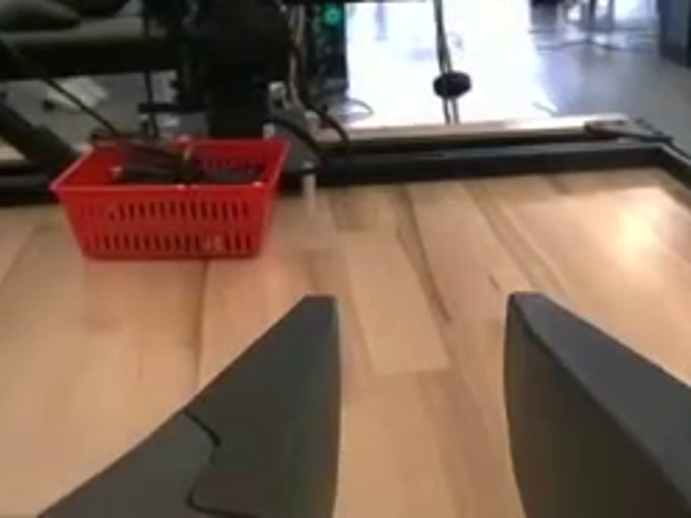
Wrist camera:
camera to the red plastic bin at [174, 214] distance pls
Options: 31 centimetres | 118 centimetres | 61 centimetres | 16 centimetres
61 centimetres
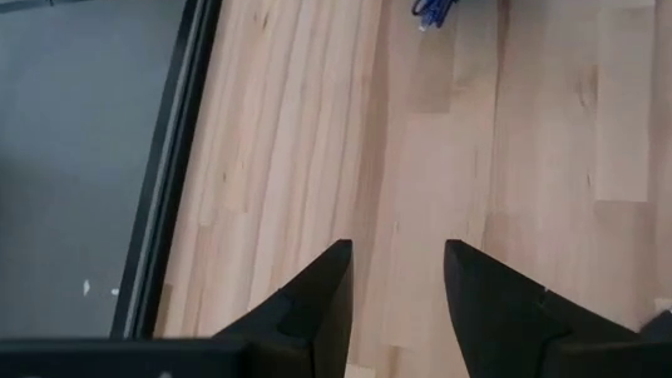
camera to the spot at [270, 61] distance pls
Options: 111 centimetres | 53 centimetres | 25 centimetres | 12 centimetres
53 centimetres
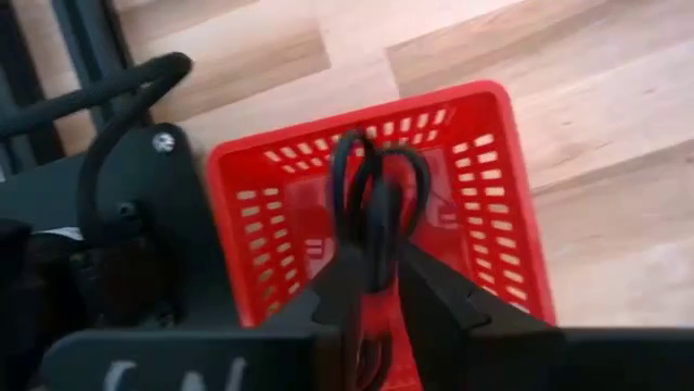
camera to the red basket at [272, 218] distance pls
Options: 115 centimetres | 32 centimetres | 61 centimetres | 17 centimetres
17 centimetres
